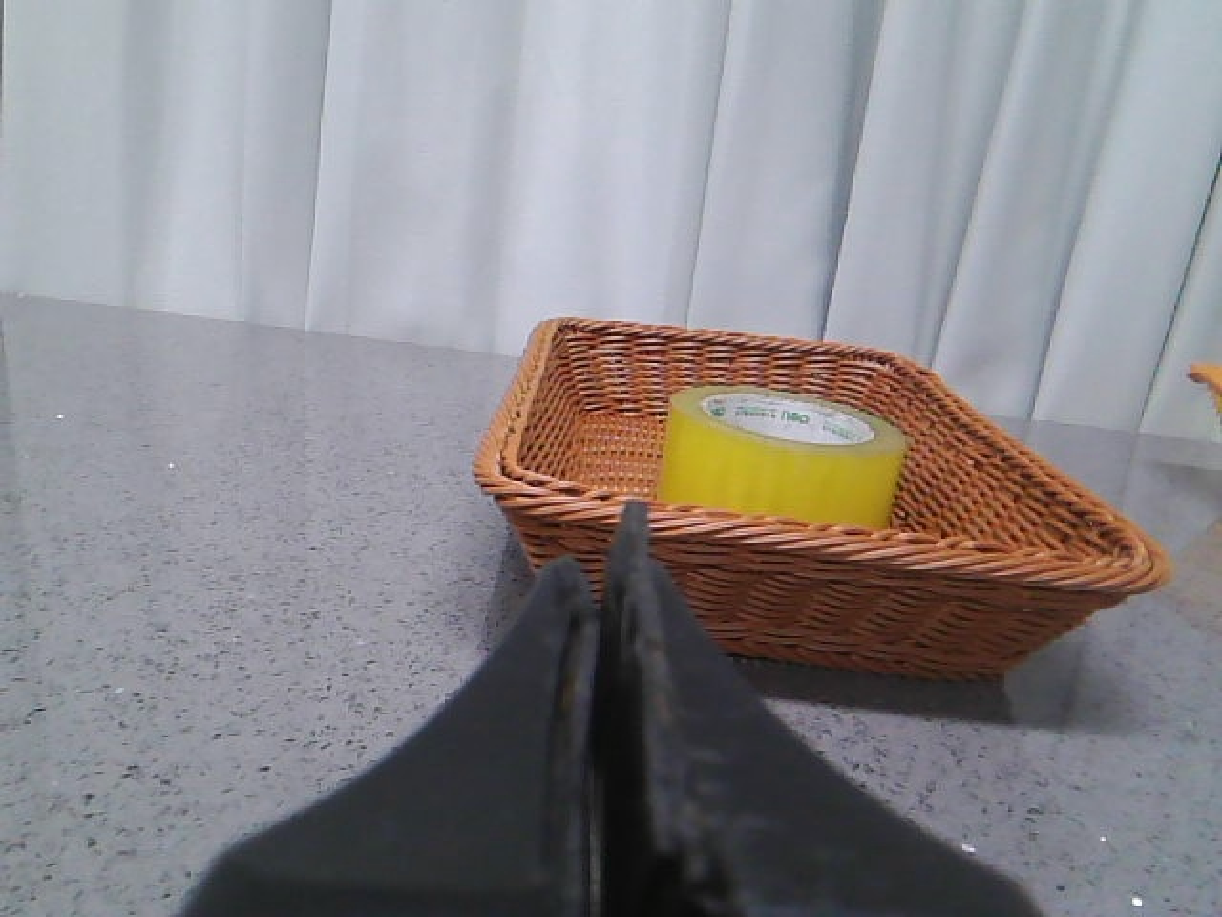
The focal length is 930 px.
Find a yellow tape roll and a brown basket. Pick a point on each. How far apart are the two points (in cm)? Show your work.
Yellow tape roll: at (749, 449), depth ≈ 39.8 cm
Brown basket: at (999, 553), depth ≈ 30.7 cm
Gap across the image ≈ 7.5 cm
Depth gap = 39.8 − 30.7 = 9.1 cm
Straight-line distance = √(gap across the image² + depth gap²) = √(7.5² + 9.1²) = 11.8 cm
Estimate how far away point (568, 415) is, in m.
0.546
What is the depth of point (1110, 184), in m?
0.754
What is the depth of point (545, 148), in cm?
74.2
